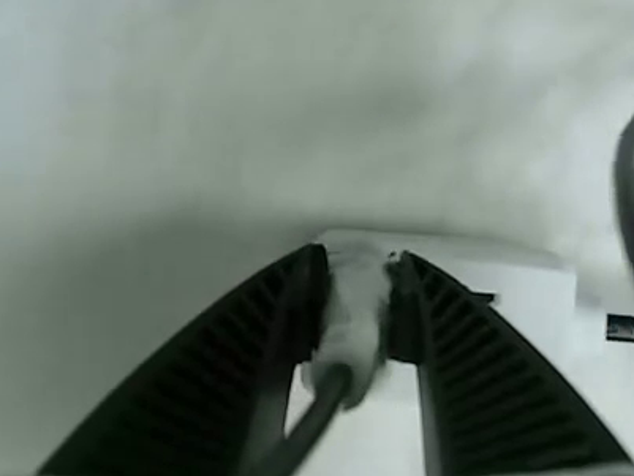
**Question:** Has point (467, 10) got more than 5 cm of space between it and the camera? Return a boolean.
**Answer:** true

**Question:** What depth would a depth sensor at the camera report for the small white two-prong plug near (351, 299) in centimeters? Use a full sentence.
**Answer:** The small white two-prong plug near (351, 299) appears at a camera distance of 12.5 cm.

**Question:** What depth does the camera see the white block near (511, 280) at in centimeters? Use a full sentence.
**Answer:** The distance from the camera to the white block near (511, 280) is 13.1 cm.

